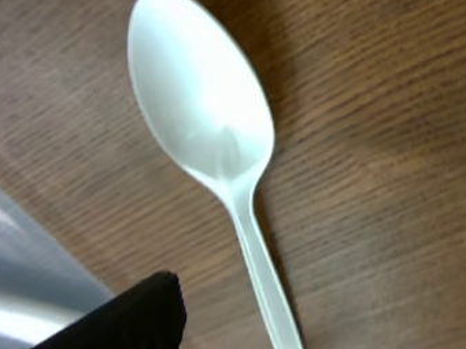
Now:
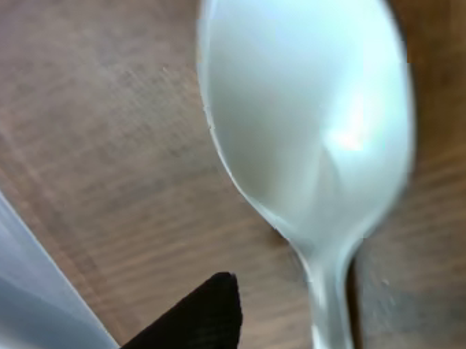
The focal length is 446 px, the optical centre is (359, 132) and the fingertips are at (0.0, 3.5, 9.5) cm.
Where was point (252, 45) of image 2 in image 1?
[165, 69]
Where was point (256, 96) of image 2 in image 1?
[174, 99]
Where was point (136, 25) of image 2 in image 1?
[87, 63]
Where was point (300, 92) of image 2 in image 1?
[201, 93]
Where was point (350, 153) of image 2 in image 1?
[238, 127]
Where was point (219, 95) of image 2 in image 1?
[150, 102]
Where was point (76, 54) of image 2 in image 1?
[49, 87]
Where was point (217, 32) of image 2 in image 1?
[141, 64]
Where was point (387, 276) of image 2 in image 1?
[287, 206]
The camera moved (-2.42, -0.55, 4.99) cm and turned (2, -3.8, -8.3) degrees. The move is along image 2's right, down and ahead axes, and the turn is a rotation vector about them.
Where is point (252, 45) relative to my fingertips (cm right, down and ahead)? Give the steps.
Same point in image 1: (165, 69)
Lens distortion: small
Corrected for the turn = (165, 69) rotated by (-2, 3.8, 8.3) degrees = (210, 62)
Shift in x = 210 - 252 = -42 px
Pixels from centre = 210 - 359 = -149 px
Depth = (focal length * move right - pixels from centre * move ahead) / shift = (446 * (-2.42) - (-149) * 4.99) / (-42) = (-1079.32 - (-743.51)) / (-42) = -335.81 / (-42) = 8.0 cm
Right of the camera = (x - centre x) * depth / focal length = (252 - 359) * 8.0 / 446 = -1.9 cm
Down from the camera = (y - centre y) * depth / focal length = (45 - 132) * 8.0 / 446 = -1.6 cm
From the fingertips = (right, down, depth) - fingertips = (-1.9, -1.6, 8.0) - (0.0, 3.5, 9.5) = (-1.9, -5.1, -1.5) cm
Would closing now pinch that exact spot? no
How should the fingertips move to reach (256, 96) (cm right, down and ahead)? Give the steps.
Same point in image 1: (174, 99)
Lens distortion: small
Corrected for the turn = (174, 99) rotated by (-2, 3.8, 8.3) degrees = (214, 92)
Shift in x = 214 - 256 = -42 px
Pixels from centre = 214 - 359 = -145 px
Depth = (focal length * move right - pixels from centre * move ahead) / shift = (446 * (-2.42) - (-145) * 4.99) / (-42) = (-1079.32 - (-723.55)) / (-42) = -355.77 / (-42) = 8.5 cm
Right of the camera = (x - centre x) * depth / focal length = (256 - 359) * 8.5 / 446 = -2.0 cm
Down from the camera = (y - centre y) * depth / focal length = (96 - 132) * 8.5 / 446 = -0.7 cm
From the fingertips = (right, down, depth) - fingertips = (-2.0, -0.7, 8.5) - (0.0, 3.5, 9.5) = (-2.0, -4.2, -1.0) cm
Would closing now pinch that exact spot? no
